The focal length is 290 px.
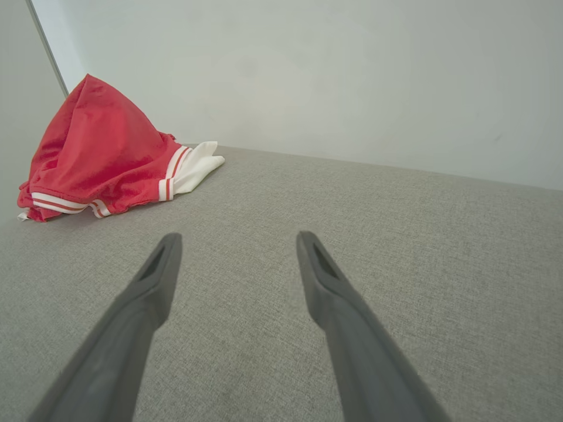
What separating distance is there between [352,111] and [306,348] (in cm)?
48.7

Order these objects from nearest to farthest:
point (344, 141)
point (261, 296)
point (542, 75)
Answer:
1. point (261, 296)
2. point (542, 75)
3. point (344, 141)

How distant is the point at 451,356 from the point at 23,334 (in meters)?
0.31

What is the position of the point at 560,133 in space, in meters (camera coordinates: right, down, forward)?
(0.384, -0.107, 0.427)

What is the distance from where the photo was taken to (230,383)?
0.511 ft

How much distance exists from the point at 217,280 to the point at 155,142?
0.28 meters

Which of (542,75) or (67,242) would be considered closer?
(67,242)

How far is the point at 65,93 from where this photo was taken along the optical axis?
2.975 ft

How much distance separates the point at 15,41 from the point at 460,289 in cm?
120.6

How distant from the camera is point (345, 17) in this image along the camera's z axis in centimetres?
50.0

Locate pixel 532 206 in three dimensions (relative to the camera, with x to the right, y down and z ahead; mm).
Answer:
(224, -4, 275)

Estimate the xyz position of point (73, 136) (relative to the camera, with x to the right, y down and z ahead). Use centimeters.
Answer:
(-27.6, -10.1, 35.8)

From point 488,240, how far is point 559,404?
124 mm

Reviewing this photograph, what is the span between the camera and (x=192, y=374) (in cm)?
16.2

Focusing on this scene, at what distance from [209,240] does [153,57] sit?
0.70 meters

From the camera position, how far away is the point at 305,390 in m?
0.15

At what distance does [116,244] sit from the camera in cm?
28.1

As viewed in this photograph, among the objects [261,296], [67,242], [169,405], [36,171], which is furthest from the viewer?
[36,171]

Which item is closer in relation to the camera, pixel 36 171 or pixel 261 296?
pixel 261 296

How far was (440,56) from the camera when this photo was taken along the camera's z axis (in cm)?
46.1

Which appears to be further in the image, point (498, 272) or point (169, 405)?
point (498, 272)

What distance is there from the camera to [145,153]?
387mm

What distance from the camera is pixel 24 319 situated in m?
0.22
